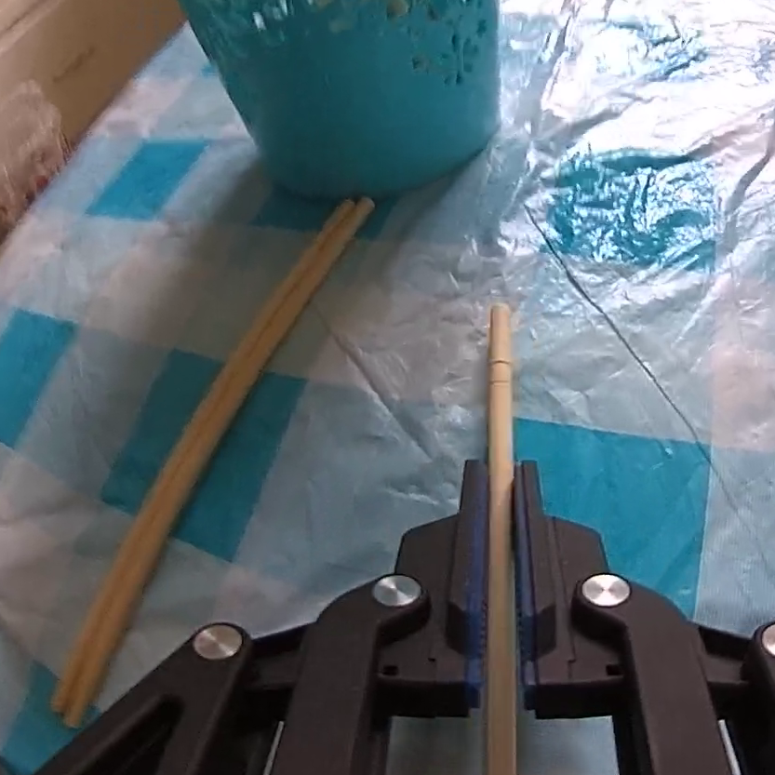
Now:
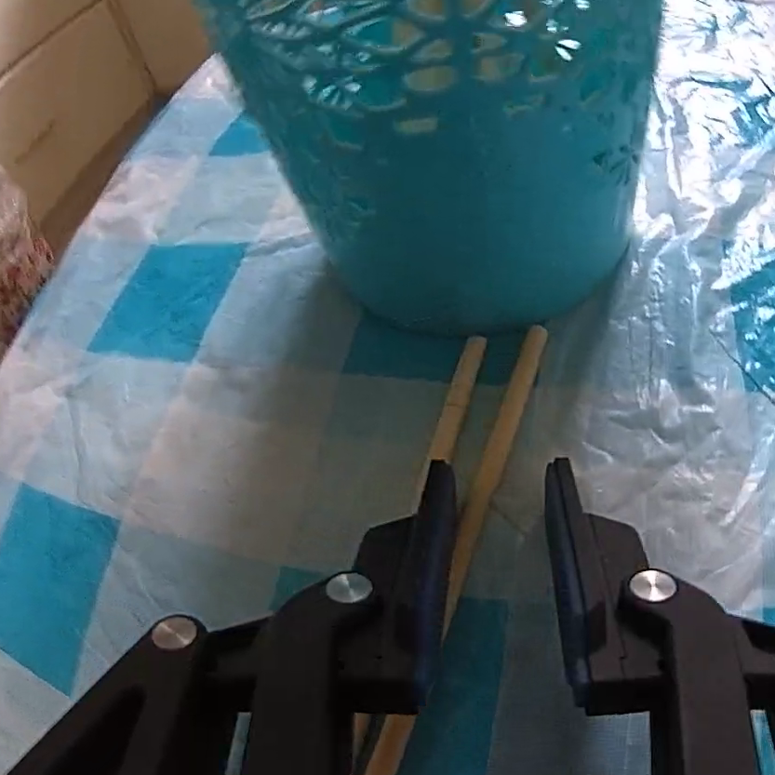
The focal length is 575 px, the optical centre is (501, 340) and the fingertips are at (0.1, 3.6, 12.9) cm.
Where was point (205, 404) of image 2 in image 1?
[153, 248]
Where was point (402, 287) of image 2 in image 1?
[294, 164]
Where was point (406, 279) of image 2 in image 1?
[295, 159]
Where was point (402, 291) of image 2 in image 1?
[294, 168]
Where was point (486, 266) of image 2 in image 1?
[342, 144]
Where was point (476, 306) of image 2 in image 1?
[341, 180]
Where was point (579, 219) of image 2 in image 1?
[420, 114]
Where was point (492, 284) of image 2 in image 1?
[350, 163]
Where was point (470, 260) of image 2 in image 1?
[330, 140]
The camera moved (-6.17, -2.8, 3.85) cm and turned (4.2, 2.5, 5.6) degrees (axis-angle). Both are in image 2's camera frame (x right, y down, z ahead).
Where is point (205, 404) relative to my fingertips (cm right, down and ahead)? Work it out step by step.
Match in image 1: (153, 248)
Lens distortion: too large to triangulate
Depth by eye ≈ 15.5 cm
Right of the camera ≈ -8.9 cm
Down from the camera ≈ 1.9 cm
From the fingertips = (right, down, depth) - fingertips = (-8.9, 1.9, 15.5) - (0.1, 3.6, 12.9) = (-9.0, -1.7, 2.6) cm
Between the fingers? no
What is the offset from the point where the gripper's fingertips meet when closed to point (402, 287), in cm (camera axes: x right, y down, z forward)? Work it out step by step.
Match in image 1: (294, 164)
Lens distortion: too large to triangulate
Depth by eye ≈ 14.7 cm
Right of the camera = (x - centre x) * depth / focal length = (402 - 501) * 14.7 / 575 = -2.5 cm
Down from the camera = (y - centre y) * depth / focal length = (287 - 340) * 14.7 / 575 = -1.4 cm
From the fingertips = (right, down, depth) - fingertips = (-2.5, -1.4, 14.7) - (0.1, 3.6, 12.9) = (-2.6, -5.0, 1.8) cm
Between the fingers? no
